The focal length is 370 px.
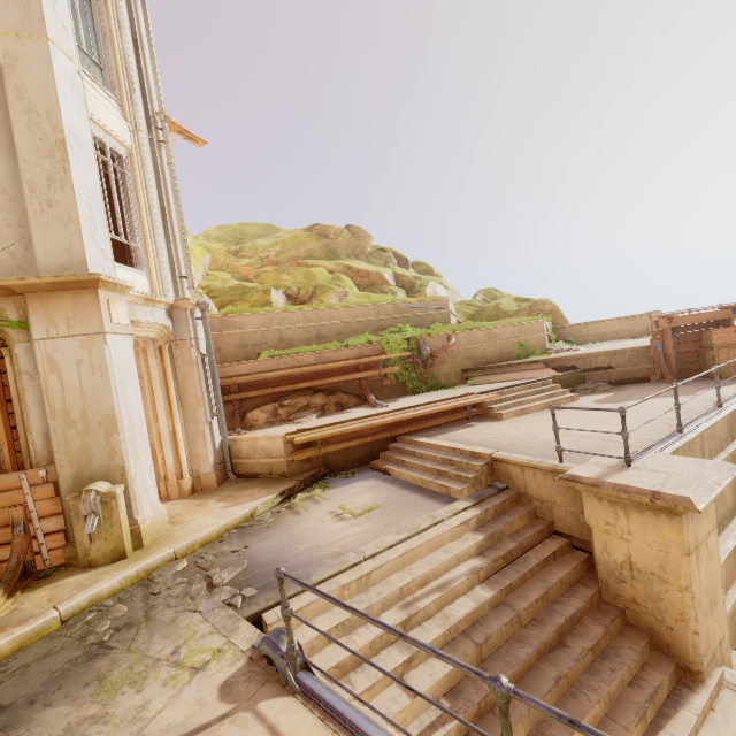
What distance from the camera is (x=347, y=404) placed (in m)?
11.7

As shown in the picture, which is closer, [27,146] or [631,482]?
[631,482]

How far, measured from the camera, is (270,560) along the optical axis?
18.1ft

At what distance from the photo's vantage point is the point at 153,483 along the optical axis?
6.63 m

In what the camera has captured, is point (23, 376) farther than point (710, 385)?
No

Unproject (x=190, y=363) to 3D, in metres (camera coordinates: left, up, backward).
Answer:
(4.20, 0.10, -8.70)

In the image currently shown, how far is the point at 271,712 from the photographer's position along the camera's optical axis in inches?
120

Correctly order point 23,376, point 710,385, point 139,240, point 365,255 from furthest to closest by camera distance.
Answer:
point 365,255 > point 710,385 > point 139,240 > point 23,376

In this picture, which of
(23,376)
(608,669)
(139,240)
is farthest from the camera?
(139,240)

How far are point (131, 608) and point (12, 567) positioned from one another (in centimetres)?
216

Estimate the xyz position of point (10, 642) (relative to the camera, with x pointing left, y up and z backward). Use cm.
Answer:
(410, -315, -423)

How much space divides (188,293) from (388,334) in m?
6.89

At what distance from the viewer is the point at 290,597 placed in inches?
182

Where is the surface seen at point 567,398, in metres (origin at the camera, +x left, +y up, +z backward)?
(-5.90, -0.90, -10.89)

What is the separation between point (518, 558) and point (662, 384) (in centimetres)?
940

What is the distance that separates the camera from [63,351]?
5.82 m

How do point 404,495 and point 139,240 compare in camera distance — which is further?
point 139,240

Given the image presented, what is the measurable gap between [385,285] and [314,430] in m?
15.3

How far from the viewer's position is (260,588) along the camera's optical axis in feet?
15.9

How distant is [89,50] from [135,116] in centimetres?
128

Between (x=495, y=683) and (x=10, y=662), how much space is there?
17.6ft

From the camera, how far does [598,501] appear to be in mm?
5168

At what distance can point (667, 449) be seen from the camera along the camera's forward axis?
230 inches
